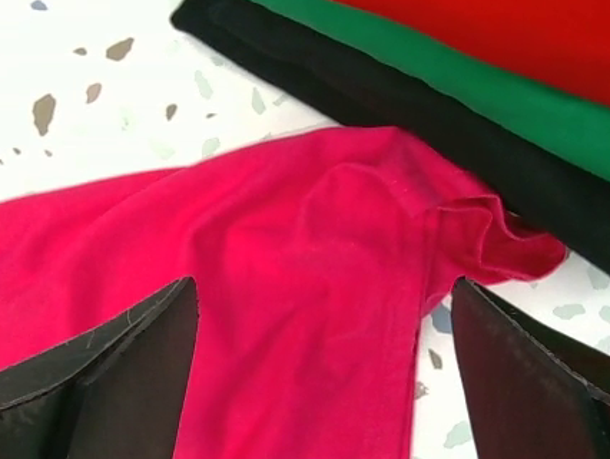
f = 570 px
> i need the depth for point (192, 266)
12.3 in.
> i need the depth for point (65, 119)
13.1 in.
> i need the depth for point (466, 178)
10.3 in.
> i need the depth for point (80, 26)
13.0 in.
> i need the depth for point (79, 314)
12.4 in.
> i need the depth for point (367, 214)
11.7 in.
